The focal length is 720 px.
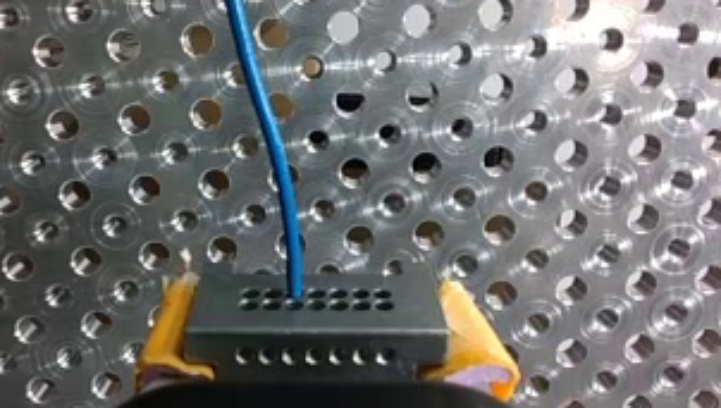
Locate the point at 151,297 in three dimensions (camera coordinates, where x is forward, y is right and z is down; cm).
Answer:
(20.9, -6.2, 2.8)

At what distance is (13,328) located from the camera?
0.21 metres

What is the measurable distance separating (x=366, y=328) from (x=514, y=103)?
115 millimetres

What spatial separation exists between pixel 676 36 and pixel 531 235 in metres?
0.07

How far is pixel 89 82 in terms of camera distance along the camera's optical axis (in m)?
0.19

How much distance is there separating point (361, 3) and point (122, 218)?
9.1cm

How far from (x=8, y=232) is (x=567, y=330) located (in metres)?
0.17

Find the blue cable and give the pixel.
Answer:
(254, 75)

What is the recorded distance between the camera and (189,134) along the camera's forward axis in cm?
19.8

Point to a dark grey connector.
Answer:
(316, 325)

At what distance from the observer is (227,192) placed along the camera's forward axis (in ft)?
0.67

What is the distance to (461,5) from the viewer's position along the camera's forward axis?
19.4cm

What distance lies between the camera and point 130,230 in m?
0.20

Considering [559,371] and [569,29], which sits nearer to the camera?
[569,29]

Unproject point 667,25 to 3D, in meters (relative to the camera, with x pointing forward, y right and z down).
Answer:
(0.198, 0.081, -0.048)

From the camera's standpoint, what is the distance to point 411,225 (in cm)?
20.8

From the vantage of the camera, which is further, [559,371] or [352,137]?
[559,371]

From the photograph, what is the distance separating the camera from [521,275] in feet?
0.70
